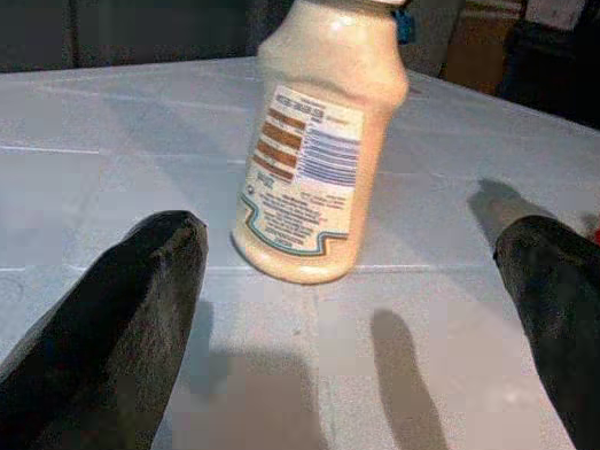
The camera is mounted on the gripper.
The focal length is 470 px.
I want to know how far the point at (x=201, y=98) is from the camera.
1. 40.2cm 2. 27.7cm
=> 1
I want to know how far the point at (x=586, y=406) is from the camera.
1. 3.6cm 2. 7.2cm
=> 2
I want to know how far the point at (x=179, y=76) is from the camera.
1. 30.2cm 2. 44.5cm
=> 2
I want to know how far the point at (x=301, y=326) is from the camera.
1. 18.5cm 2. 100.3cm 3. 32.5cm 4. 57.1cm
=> 1
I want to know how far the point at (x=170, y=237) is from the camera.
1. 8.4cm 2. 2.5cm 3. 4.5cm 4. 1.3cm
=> 1
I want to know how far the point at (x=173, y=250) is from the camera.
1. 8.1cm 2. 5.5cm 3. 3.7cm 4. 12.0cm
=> 1
